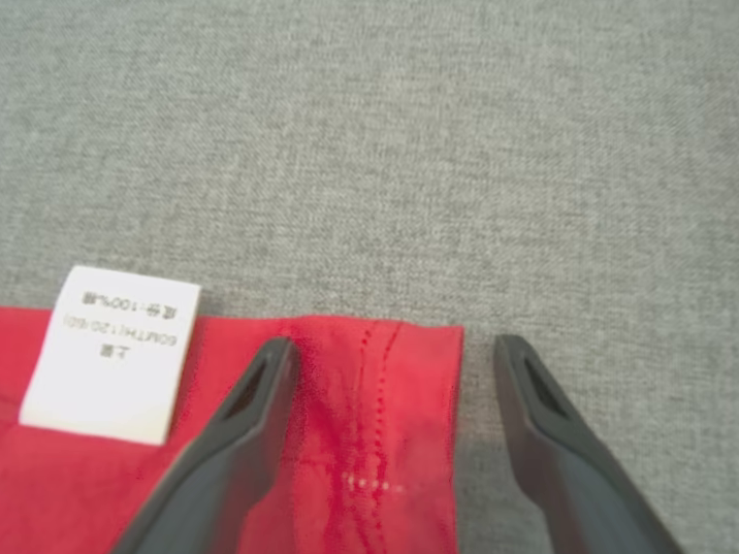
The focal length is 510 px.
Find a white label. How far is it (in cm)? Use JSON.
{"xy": [101, 392], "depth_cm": 9.6}
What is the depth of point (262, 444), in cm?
8.2
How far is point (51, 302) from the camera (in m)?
0.113
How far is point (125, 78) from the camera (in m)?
0.132
